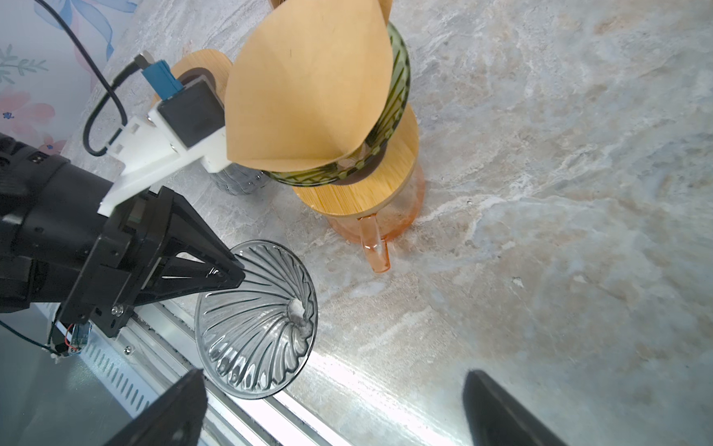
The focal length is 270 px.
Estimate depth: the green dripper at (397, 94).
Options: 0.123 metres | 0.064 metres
0.123 metres
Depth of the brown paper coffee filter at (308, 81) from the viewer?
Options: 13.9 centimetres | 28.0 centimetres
13.9 centimetres
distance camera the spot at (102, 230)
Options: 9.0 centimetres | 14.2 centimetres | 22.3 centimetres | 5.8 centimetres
14.2 centimetres
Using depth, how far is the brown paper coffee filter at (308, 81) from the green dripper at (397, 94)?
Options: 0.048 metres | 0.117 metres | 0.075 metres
0.048 metres
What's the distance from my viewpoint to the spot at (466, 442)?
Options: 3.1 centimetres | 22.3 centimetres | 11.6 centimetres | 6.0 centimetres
22.3 centimetres
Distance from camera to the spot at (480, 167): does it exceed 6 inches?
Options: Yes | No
Yes
